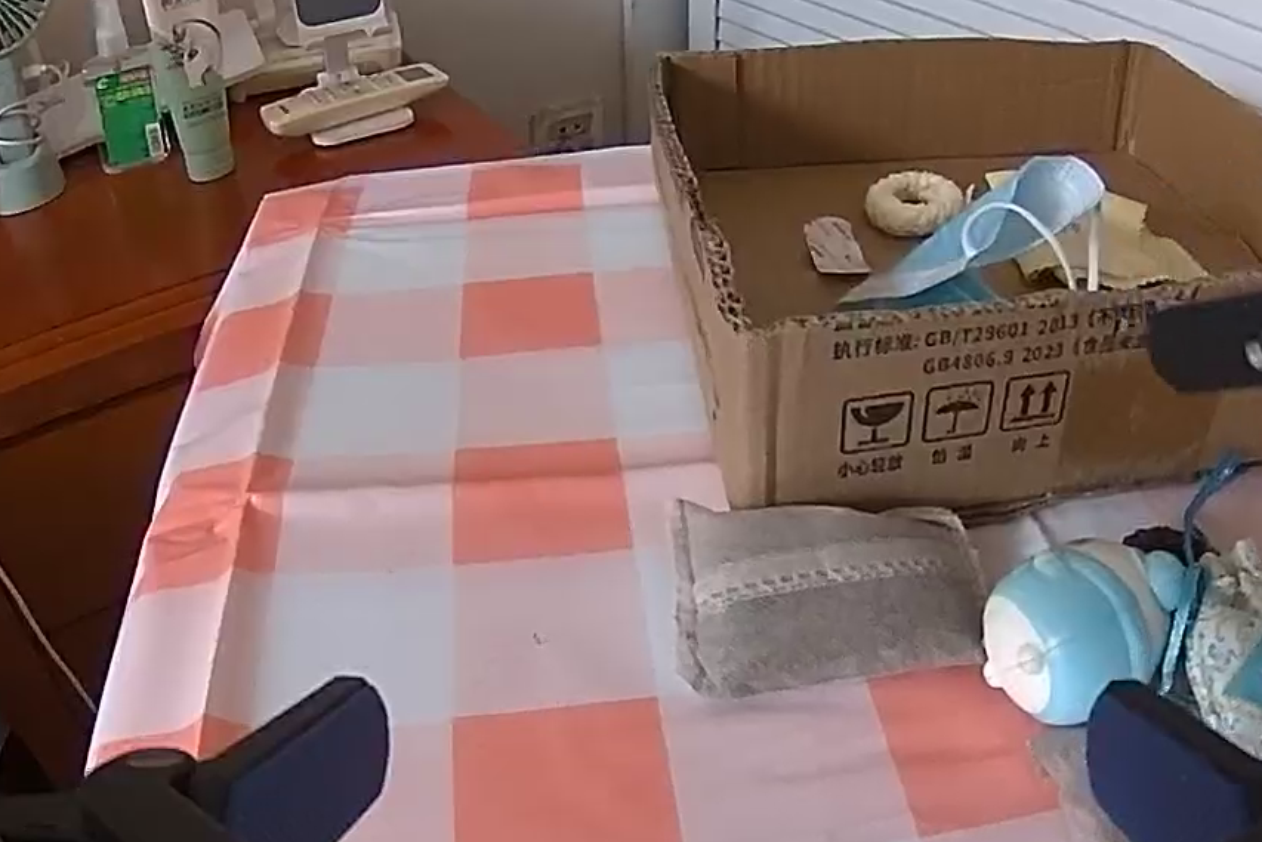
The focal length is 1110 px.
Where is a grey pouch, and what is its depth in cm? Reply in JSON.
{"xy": [795, 594], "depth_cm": 28.9}
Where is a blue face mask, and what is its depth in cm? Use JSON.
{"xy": [1049, 193], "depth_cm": 32.8}
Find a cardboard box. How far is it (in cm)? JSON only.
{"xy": [1033, 392], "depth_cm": 31.0}
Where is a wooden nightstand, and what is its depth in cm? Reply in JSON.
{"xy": [48, 333], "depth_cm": 52.6}
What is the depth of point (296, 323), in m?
0.419
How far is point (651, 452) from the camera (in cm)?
36.6
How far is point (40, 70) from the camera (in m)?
0.634
